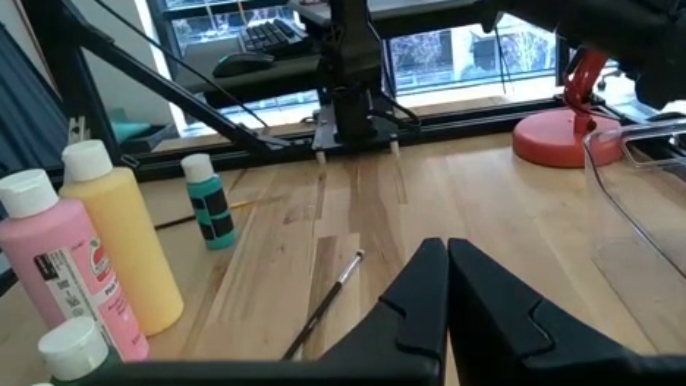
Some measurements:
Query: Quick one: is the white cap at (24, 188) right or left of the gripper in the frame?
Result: left
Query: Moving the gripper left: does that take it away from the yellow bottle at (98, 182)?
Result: no
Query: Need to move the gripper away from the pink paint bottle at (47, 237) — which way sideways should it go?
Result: right
